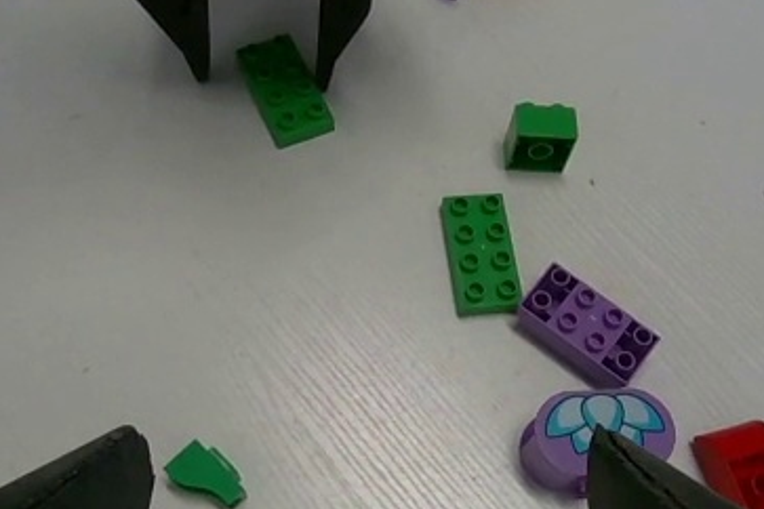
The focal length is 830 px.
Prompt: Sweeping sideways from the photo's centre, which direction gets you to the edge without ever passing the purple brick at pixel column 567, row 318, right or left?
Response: left

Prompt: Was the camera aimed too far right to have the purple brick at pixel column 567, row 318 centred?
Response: no

